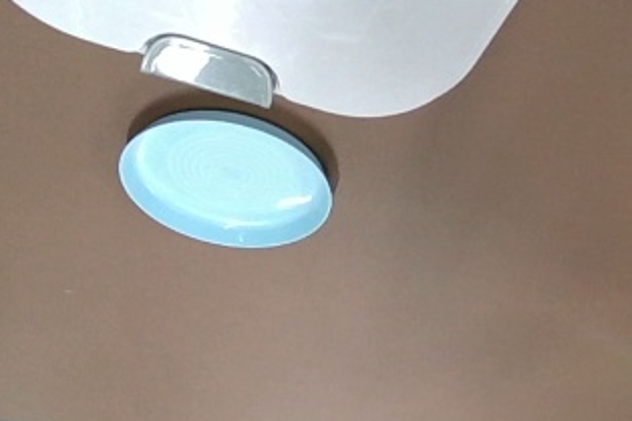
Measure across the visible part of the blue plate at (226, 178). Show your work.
Real size ≈ 18.8 cm
Edges: (124, 153), (331, 205)
Size in the image = sqrt((331 - 124)^2 + (205 - 153)^2) = 213 px
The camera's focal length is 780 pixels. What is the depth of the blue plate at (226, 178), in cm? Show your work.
Distance = focal length * real size / size in the image = 780 * 18.8 / 213 = 68.8 cm
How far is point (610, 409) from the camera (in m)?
1.17
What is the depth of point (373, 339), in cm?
99.0
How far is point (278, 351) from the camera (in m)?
1.03
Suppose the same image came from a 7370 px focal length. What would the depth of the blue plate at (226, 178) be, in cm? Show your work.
Distance = focal length * real size / size in the image = 7370 * 18.8 / 213 = 650.5 cm
